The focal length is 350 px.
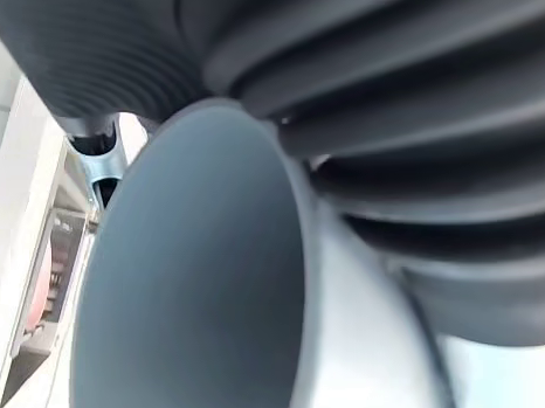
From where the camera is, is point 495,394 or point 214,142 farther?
point 214,142

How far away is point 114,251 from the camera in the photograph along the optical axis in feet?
0.386

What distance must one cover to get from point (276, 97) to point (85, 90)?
68 millimetres

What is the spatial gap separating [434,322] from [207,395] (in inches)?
3.16

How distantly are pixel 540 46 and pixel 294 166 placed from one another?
3.9 centimetres

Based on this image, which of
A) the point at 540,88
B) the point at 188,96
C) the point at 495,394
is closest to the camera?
the point at 540,88

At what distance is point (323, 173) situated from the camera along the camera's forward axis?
0.066 metres

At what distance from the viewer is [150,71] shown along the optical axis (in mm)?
89

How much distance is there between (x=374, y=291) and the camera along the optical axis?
65mm

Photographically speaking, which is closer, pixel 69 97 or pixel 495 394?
pixel 495 394

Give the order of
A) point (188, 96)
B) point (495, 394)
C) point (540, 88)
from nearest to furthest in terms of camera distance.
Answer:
point (540, 88)
point (495, 394)
point (188, 96)

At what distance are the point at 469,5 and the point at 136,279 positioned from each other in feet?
0.376

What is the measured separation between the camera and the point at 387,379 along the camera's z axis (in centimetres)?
6.2

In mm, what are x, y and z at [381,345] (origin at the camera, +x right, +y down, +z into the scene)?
(19, 25, 63)

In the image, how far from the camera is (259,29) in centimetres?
5.6

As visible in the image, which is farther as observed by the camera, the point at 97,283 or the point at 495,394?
the point at 97,283

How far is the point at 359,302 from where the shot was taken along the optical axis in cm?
6.2

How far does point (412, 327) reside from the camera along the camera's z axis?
0.068m

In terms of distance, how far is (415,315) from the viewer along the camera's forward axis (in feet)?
0.225

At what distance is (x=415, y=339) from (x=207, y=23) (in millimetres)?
70

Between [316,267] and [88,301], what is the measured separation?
92mm

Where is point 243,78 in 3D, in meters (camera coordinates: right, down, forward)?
(-0.005, -0.023, 0.065)

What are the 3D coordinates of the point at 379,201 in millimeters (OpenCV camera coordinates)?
(17, 0, 58)
